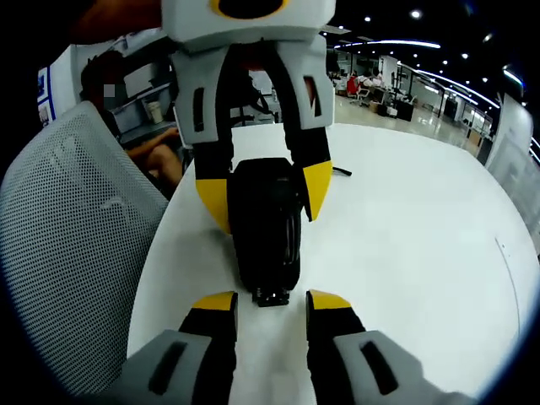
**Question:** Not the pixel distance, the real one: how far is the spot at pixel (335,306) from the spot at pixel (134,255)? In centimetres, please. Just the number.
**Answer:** 21.9

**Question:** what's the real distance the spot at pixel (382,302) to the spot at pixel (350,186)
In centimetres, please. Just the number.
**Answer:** 16.2

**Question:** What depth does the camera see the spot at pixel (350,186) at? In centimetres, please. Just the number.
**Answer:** 23.3

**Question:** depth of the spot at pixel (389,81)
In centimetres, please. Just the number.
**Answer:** 306.1

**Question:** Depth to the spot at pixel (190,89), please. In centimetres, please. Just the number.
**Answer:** 8.1

